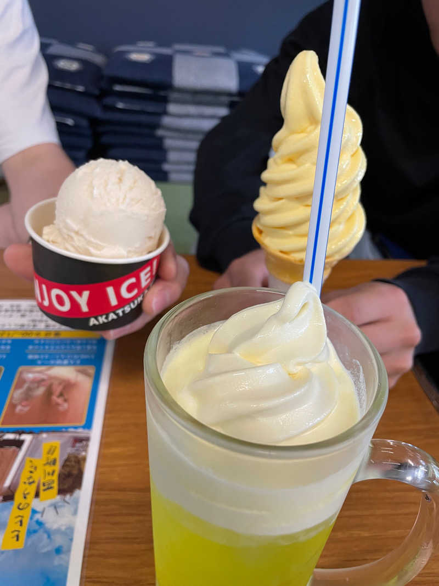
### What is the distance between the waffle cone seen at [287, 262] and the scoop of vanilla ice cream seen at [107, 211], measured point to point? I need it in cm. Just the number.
10.6

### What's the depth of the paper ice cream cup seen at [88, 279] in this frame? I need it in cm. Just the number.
36.5

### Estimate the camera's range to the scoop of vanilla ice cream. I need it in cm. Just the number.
36.2

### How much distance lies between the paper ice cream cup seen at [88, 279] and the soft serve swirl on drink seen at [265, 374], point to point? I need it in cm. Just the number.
14.5

